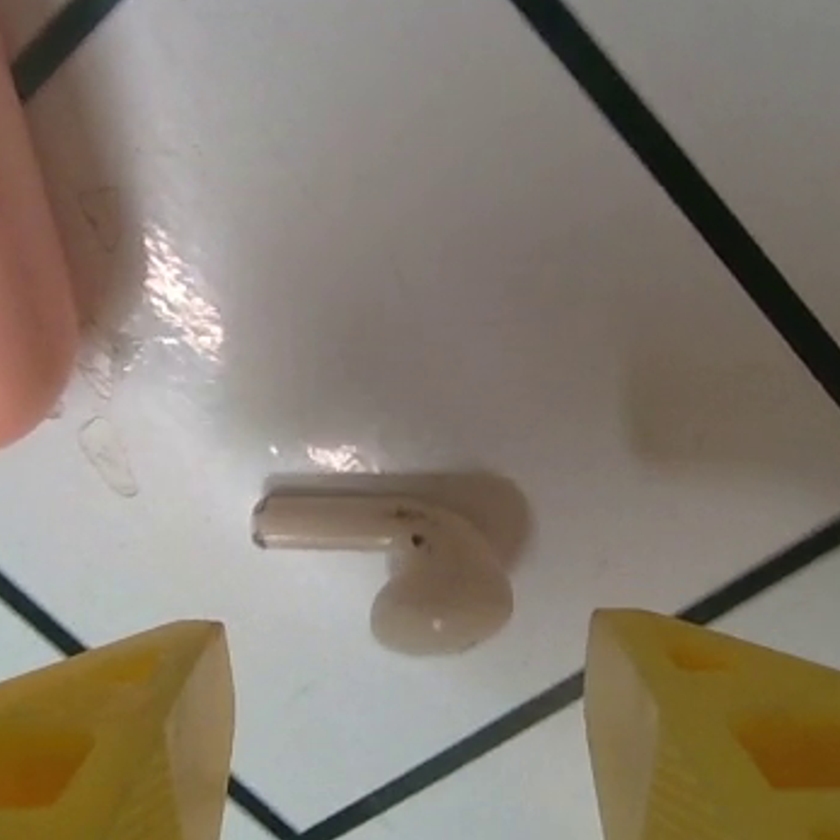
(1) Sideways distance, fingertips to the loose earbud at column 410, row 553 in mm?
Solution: 1 right
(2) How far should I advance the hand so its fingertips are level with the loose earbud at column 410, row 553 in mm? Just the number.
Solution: 19
